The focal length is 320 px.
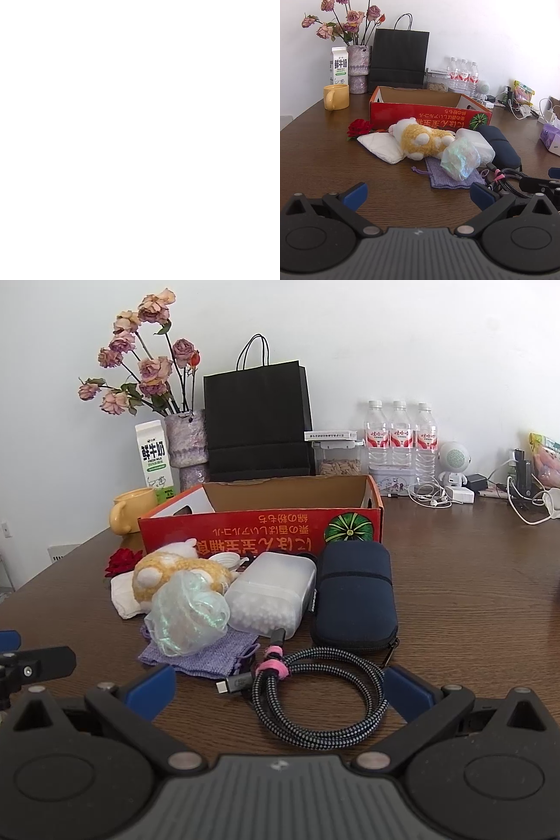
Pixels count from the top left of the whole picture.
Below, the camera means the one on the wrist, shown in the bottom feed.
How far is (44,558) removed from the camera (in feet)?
4.105

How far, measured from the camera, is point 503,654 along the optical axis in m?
0.214

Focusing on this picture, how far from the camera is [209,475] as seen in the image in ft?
2.717

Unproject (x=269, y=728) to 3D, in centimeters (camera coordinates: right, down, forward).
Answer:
(-0.7, 10.0, 17.3)

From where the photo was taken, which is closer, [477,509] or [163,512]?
[163,512]

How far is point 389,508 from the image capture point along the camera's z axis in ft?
1.963

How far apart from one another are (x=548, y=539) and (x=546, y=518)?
0.161 meters

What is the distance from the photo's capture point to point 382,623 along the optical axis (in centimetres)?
23.5

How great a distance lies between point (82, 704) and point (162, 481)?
0.788m

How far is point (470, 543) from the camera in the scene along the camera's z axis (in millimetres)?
425

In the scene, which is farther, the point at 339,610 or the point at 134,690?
the point at 339,610

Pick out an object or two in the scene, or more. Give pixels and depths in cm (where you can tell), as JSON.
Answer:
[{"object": "red cardboard box", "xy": [263, 534], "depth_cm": 39.3}, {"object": "coiled braided cable", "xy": [319, 701]}]

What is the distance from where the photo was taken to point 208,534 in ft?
1.335

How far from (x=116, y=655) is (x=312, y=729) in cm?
19.4

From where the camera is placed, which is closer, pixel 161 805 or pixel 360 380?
pixel 161 805

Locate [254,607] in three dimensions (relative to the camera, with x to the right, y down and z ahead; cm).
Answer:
(-2.1, 3.9, 26.0)

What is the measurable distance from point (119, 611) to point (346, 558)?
24.8 cm

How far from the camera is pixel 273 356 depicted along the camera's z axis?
73.2 cm
